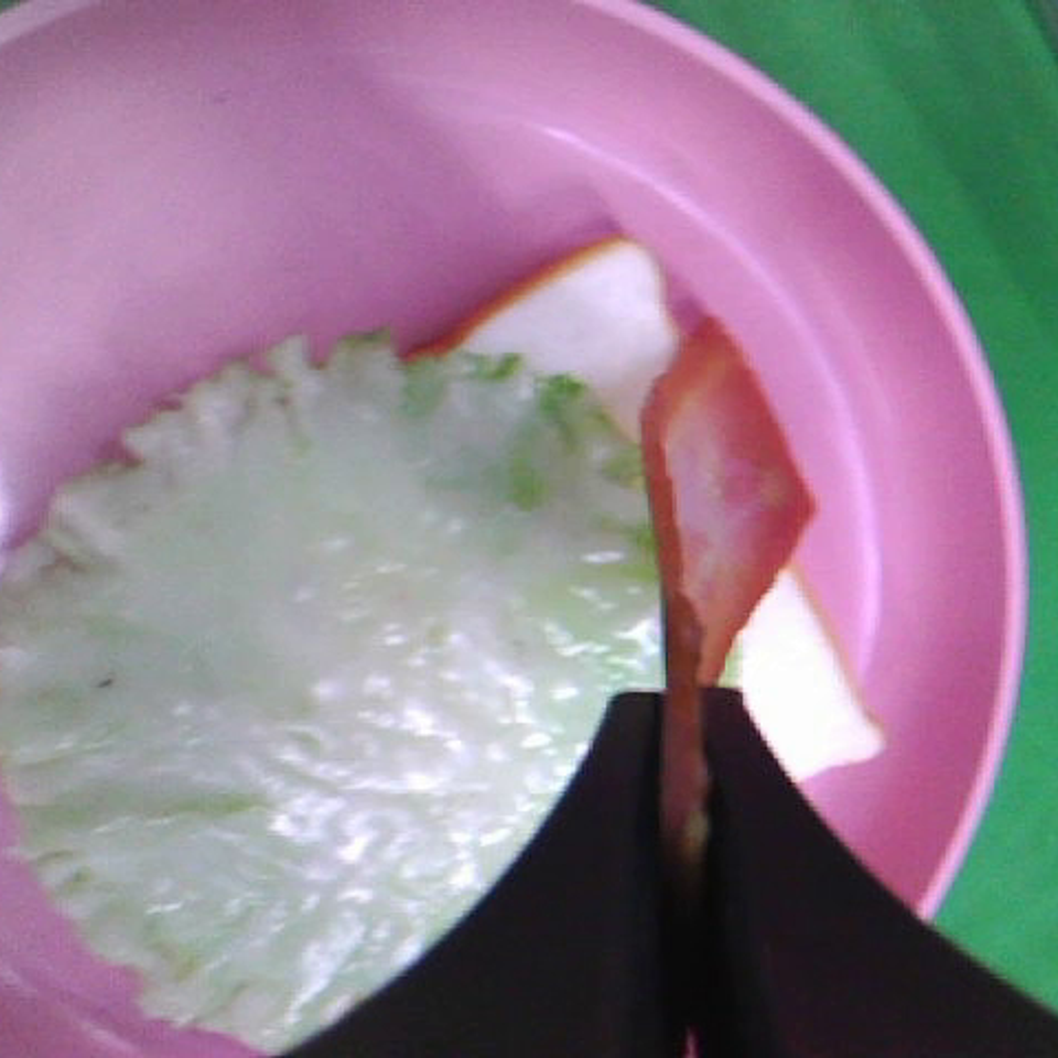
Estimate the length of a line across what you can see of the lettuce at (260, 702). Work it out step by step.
True size ≈ 10.9 cm
Endpoints: (47, 885), (602, 412)
Size in the image = sqrt((602 - 47)^2 + (885 - 412)^2) = 729 px
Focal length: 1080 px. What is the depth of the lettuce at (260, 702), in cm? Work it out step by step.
Distance from the camera = focal length * true size / size in the image = 1080 * 10.9 / 729 = 16.1 cm
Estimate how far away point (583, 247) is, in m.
0.18
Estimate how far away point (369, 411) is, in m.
0.17
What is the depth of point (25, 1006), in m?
0.17
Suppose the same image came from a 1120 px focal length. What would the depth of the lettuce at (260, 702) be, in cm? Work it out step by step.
Distance from the camera = focal length * true size / size in the image = 1120 * 10.9 / 729 = 16.7 cm
